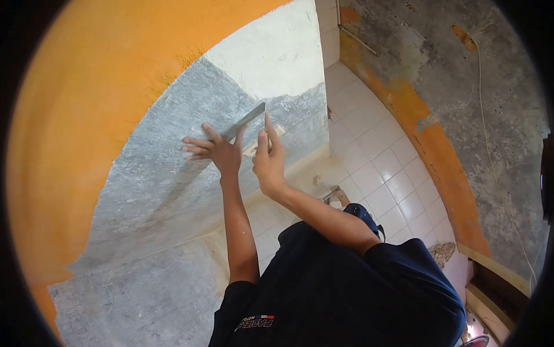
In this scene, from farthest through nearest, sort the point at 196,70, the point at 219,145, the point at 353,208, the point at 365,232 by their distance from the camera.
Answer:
the point at 353,208 → the point at 219,145 → the point at 365,232 → the point at 196,70

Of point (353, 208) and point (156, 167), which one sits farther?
point (353, 208)

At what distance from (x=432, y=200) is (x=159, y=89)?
235.9 centimetres

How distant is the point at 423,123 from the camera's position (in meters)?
1.198

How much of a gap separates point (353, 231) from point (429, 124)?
1.529m

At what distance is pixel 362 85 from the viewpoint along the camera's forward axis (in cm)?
176.6

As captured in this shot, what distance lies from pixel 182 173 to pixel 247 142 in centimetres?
22.0

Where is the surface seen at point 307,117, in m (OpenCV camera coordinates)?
(0.107, -0.201, 0.616)

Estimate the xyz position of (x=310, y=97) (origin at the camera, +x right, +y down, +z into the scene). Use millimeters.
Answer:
(97, -224, 488)

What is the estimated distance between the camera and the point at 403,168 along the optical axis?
1.656m

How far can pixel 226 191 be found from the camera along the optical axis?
44.4 cm

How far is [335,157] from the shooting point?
191.6 cm

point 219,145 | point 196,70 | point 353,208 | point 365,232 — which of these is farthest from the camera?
point 353,208

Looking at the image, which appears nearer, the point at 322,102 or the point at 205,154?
the point at 205,154

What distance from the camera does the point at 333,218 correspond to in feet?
1.120

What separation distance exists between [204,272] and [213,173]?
1.537 m

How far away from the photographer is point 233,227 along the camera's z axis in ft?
1.329

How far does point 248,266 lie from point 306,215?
0.594 ft

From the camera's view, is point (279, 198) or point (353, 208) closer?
point (279, 198)

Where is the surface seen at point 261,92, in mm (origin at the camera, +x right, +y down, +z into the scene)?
(-34, -178, 364)

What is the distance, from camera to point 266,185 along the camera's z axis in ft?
1.143

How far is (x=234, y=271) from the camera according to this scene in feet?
1.191

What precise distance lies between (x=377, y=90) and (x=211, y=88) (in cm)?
198.3
